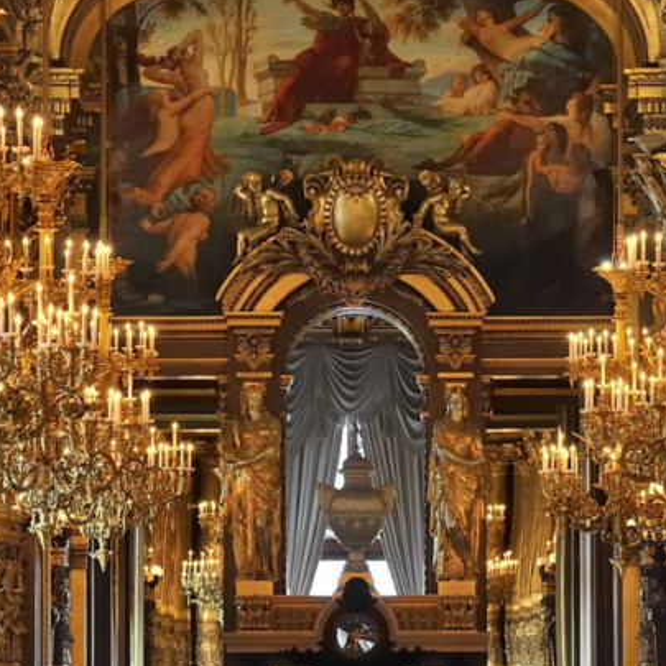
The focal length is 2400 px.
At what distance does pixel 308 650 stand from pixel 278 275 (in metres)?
5.23

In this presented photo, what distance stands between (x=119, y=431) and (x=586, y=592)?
17689 millimetres

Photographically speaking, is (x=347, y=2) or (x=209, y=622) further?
(x=209, y=622)

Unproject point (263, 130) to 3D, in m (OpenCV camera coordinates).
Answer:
(-0.97, -2.82, 33.65)

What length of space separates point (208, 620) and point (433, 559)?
1148 centimetres

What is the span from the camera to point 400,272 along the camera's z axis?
3338 centimetres

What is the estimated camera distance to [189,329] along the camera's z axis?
3347 cm

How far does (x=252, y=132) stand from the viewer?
33.6 meters

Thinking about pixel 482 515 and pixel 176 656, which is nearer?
pixel 482 515

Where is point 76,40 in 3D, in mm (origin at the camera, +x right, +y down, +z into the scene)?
(-3328, -3794, 31303)

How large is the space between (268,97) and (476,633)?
801 cm

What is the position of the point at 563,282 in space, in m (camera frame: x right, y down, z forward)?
(3.22, -0.71, 33.60)

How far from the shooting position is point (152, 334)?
70.9ft

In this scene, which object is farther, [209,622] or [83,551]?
[209,622]

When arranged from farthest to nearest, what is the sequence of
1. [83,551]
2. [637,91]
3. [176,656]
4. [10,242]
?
[176,656], [83,551], [637,91], [10,242]

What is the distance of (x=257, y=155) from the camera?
3367 cm

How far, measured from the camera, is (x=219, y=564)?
42.7 metres

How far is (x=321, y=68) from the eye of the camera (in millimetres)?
33504

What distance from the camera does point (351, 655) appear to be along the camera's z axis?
33.2m

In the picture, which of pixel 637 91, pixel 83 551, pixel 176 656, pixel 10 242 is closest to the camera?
pixel 10 242

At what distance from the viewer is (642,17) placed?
102 ft

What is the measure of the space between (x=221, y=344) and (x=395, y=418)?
16.2 feet

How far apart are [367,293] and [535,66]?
12.8ft
